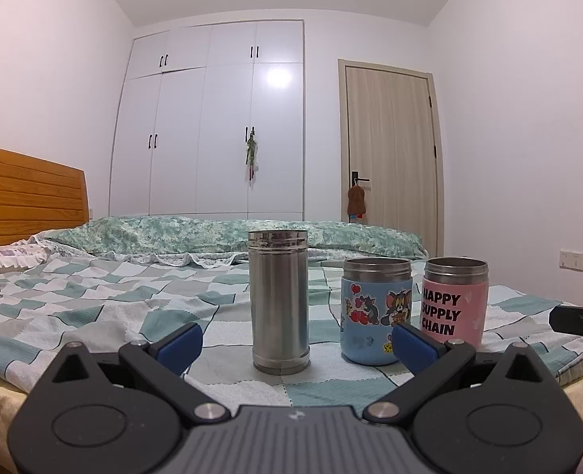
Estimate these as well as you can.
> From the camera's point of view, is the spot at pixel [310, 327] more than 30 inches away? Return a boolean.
False
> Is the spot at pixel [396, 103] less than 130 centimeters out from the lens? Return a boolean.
False
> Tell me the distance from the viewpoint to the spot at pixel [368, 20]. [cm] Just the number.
231.4
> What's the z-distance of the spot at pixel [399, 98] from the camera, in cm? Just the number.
234.7
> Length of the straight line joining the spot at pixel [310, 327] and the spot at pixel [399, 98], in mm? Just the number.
2548
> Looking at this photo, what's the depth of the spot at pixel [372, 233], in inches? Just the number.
48.7
